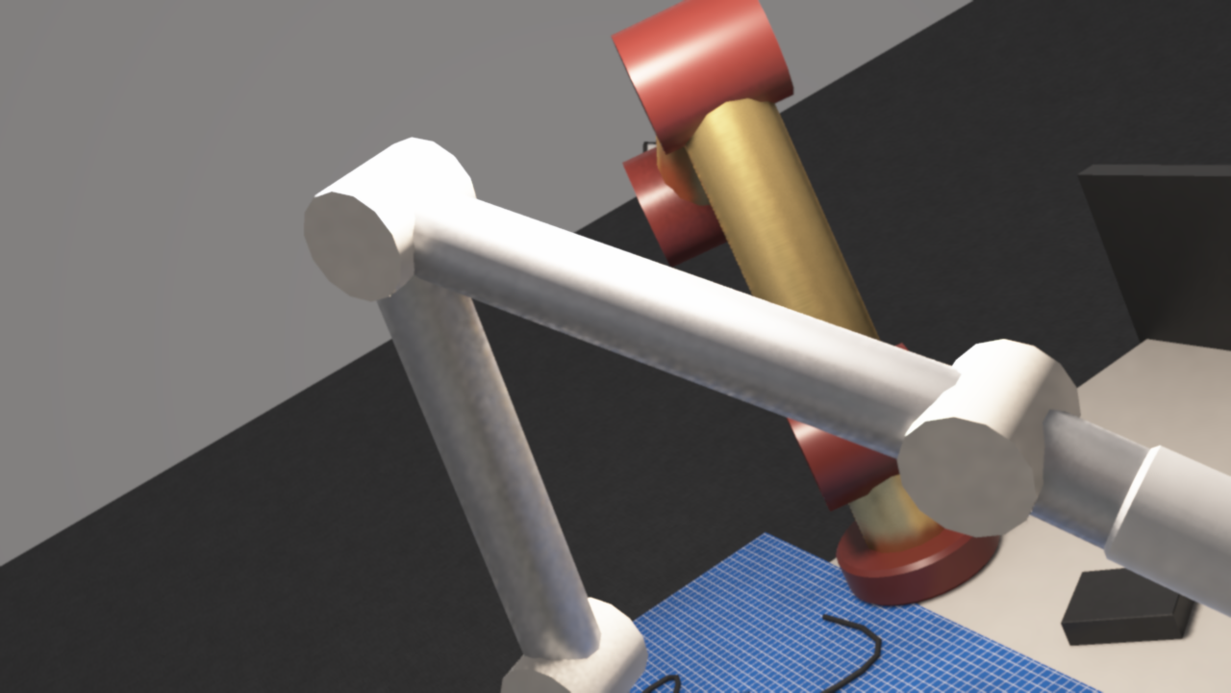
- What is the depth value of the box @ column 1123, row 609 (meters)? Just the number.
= 1.06
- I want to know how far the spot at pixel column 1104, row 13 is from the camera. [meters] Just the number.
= 5.21
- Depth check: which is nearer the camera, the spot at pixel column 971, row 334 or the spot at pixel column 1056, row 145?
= spot at pixel column 971, row 334
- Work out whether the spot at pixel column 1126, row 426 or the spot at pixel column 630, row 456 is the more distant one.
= spot at pixel column 630, row 456
